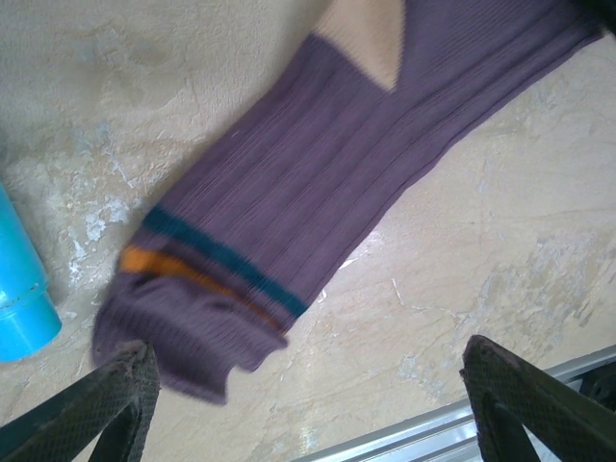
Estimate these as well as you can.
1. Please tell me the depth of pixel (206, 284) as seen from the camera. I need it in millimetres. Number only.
178
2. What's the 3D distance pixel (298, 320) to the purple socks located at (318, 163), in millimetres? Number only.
89
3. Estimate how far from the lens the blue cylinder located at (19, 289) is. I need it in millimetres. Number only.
135
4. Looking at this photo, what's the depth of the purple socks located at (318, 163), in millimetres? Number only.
181
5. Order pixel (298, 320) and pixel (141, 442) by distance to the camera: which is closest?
pixel (141, 442)
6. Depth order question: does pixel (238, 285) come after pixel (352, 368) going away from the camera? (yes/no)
no
